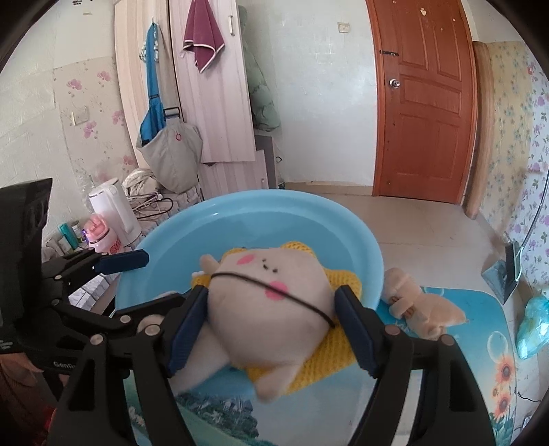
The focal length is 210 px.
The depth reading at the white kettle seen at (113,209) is 0.503 metres.
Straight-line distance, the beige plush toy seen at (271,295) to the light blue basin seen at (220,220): 0.204 metres.
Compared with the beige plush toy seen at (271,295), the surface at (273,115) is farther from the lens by 0.954 metres.
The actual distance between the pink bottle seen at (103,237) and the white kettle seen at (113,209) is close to 0.092 metres.
